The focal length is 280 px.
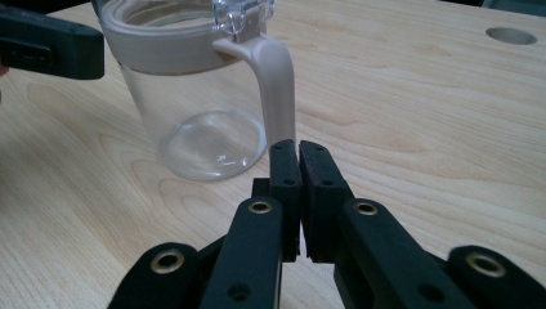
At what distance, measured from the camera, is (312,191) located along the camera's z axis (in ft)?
0.25

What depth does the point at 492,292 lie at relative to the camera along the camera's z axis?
0.05 m

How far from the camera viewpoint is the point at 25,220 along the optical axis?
0.521 ft

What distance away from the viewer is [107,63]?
293mm

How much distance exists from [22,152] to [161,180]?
0.11 m

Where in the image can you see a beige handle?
(277,72)

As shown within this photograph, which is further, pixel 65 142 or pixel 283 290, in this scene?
pixel 65 142

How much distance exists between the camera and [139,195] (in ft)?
0.56

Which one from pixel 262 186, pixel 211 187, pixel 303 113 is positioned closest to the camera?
pixel 262 186

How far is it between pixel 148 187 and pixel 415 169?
0.556ft

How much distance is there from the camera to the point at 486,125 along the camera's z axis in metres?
0.21

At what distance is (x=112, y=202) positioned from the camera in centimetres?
16.6

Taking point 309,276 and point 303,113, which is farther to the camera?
point 303,113

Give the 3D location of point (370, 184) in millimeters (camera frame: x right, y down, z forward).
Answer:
(60, 19, 171)

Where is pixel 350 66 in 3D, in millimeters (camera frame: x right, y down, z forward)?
(78, -87, 276)

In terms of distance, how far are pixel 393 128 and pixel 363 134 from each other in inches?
0.96

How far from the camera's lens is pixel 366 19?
0.36 metres

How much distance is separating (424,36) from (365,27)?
0.224 feet
